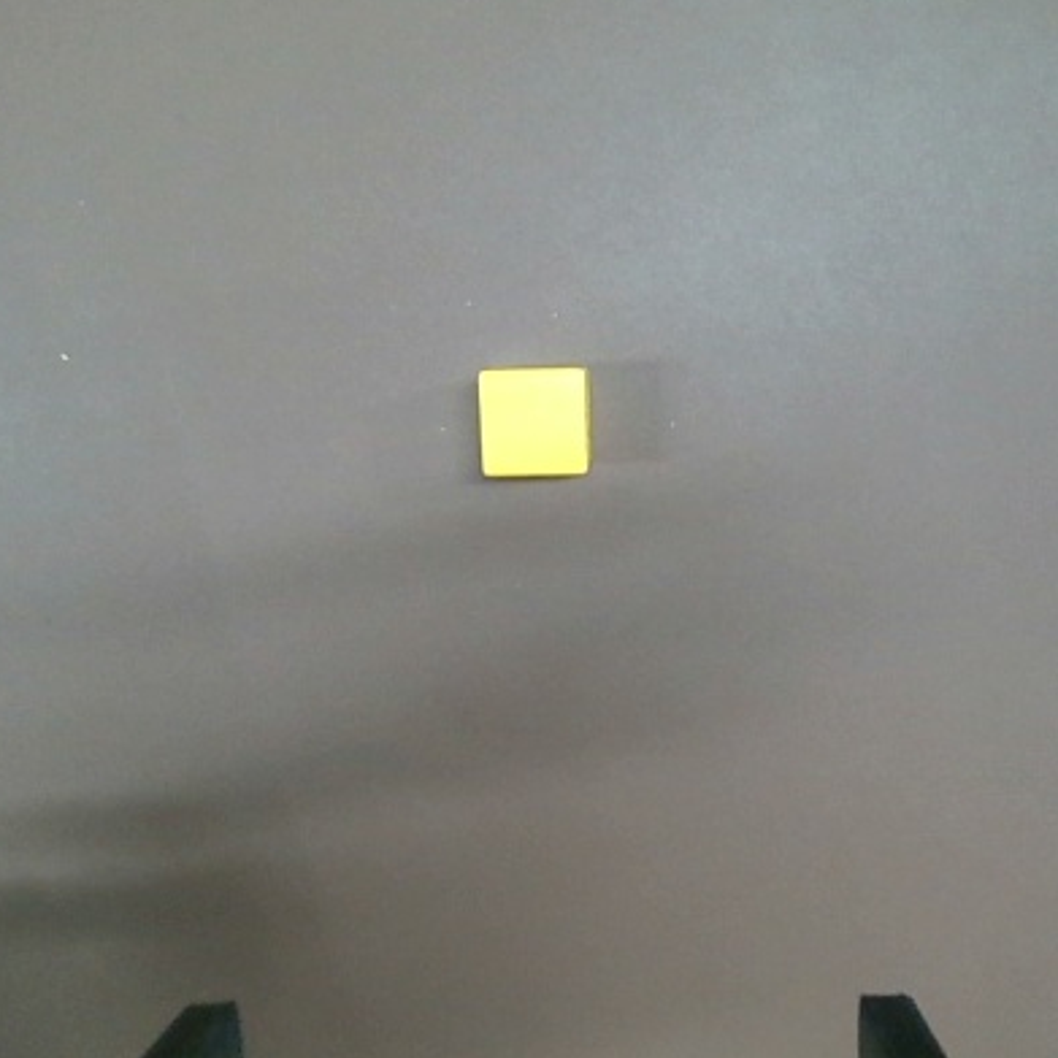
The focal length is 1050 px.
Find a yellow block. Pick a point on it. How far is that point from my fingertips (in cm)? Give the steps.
Where the fingertips would meet: pixel (552, 1016), depth ~ 16.4 cm
Yellow block: pixel (534, 407), depth ~ 49.6 cm
Forward = object depth - fingertip depth = 49.6 - 16.4 = 33.2 cm
Right of the fingertips ~ -3.0 cm
Down from the fingertips ~ -16.7 cm
Total distance = sqrt(forward**2 + right**2 + down**2) = sqrt(33.2**2 + (-3.0)**2 + (-16.7)**2) = 37.3 cm
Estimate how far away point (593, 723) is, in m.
0.585
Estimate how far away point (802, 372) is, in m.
0.534
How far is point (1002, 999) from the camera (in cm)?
62.5
